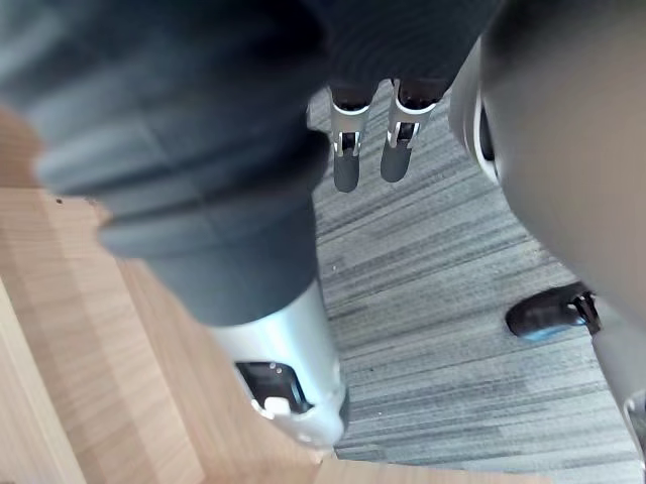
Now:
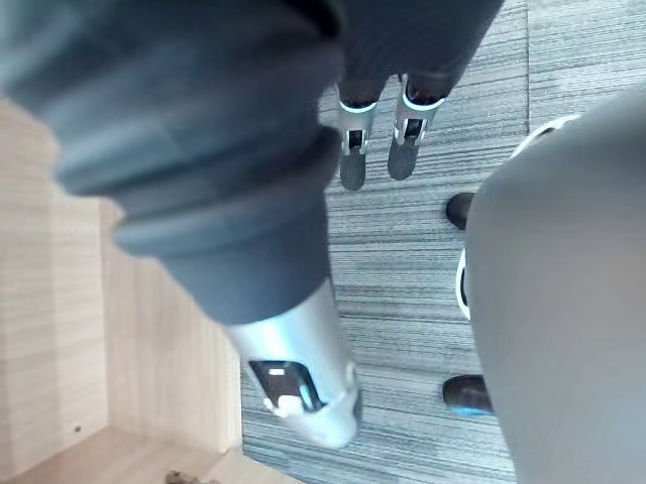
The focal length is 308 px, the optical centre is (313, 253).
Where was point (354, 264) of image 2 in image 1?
[370, 236]
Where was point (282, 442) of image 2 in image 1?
[370, 434]
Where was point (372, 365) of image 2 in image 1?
[427, 326]
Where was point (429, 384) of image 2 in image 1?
[491, 323]
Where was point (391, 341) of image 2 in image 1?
[435, 295]
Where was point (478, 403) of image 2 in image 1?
[549, 321]
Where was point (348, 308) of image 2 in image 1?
[381, 280]
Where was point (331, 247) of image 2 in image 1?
[342, 230]
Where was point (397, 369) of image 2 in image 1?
[453, 320]
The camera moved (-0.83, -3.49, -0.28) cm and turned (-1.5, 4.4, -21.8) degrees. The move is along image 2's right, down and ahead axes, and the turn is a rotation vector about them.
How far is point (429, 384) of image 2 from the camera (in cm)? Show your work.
Same point in image 1: (491, 323)
Lens distortion: small
With the camera's turn undone = (491, 323) rotated by (1.5, -4.4, 21.8) degrees = (425, 366)
Disparity in y = 366 - 384 = -18 px
Pixels from centre = 366 - 253 = 113 px
Depth = (focal length × move down - pixels from centre × move ahead) / disparity = (308 × (-3.49) - 113 × (-0.28)) / (-18) = (-1074.92 - (-31.64)) / (-18) = -1043.28 / (-18) = 58.0 cm
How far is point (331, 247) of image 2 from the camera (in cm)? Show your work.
Same point in image 1: (342, 230)
Lens distortion: small
With the camera's turn undone = (342, 230) rotated by (1.5, -4.4, 21.8) degrees = (327, 230)
Disparity in y = 230 - 247 = -17 px
Pixels from centre = 230 - 253 = -23 px
Depth = (focal length × move down - pixels from centre × move ahead) / disparity = (308 × (-3.49) - (-23) × (-0.28)) / (-17) = (-1074.92 - 6.44) / (-17) = -1081.36 / (-17) = 63.6 cm
